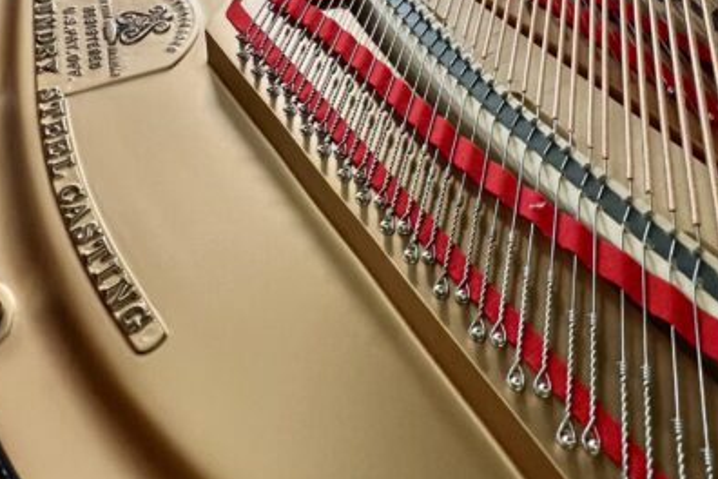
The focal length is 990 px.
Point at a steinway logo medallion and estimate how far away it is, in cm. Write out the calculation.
Position in the image: (122, 33)
Edge pixels: (57, 57), (194, 8)
Size in the image = sqrt((194 - 57)^2 + (57 - 8)^2) = 145 px
True size: about 9.0 cm
Distance from the camera = focal length * true size / size in the image = 990 * 9.0 / 145 = 61.4 cm
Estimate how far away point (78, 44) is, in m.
0.603
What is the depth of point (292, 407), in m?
0.421
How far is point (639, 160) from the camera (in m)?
0.508
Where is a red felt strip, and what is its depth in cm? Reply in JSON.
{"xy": [660, 302], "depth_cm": 43.8}
